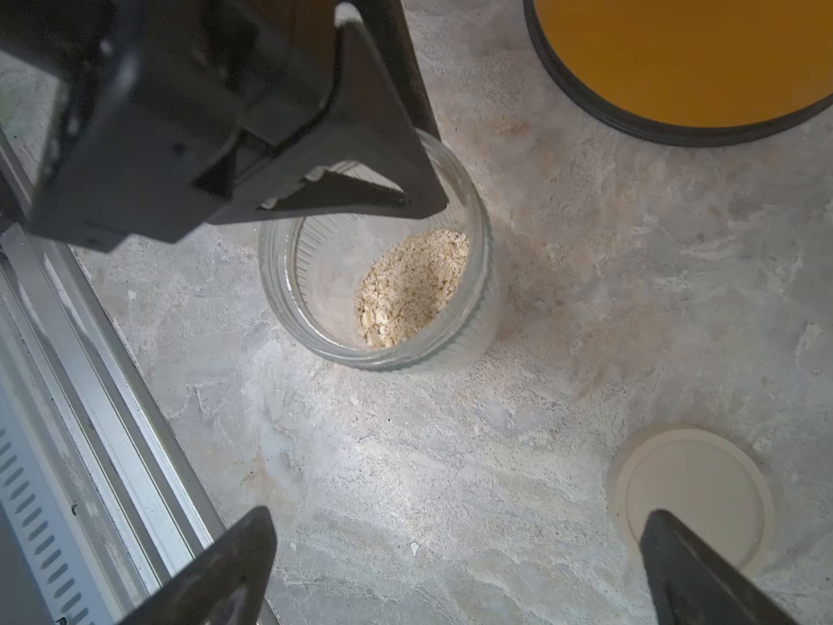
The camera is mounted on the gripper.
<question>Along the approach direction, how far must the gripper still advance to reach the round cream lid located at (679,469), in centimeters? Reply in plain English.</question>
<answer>Only counting the approach direction, the round cream lid located at (679,469) is forward of the fingertip plane by 9 centimeters.</answer>
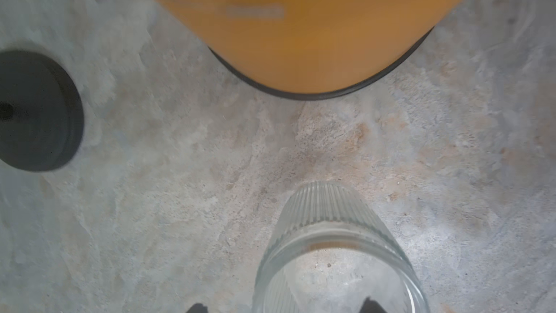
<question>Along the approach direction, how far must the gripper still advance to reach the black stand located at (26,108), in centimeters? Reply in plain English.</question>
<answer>Only counting the approach direction, the black stand located at (26,108) is forward of the fingertip plane by 17 centimeters.</answer>
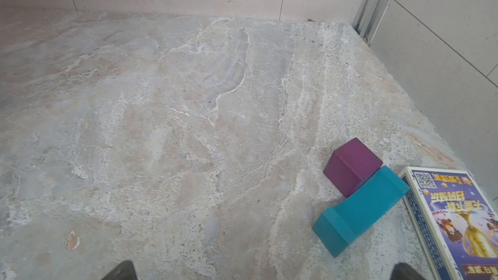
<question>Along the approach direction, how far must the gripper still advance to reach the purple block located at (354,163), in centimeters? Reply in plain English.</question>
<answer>Only counting the approach direction, the purple block located at (354,163) is forward of the fingertip plane by 11 centimeters.</answer>
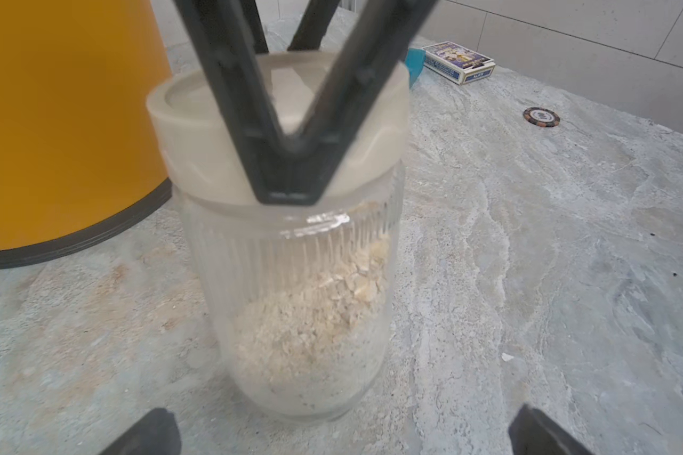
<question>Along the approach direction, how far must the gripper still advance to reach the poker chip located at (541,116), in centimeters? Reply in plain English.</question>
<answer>Only counting the approach direction, the poker chip located at (541,116) is forward of the fingertip plane by 36 centimeters.</answer>
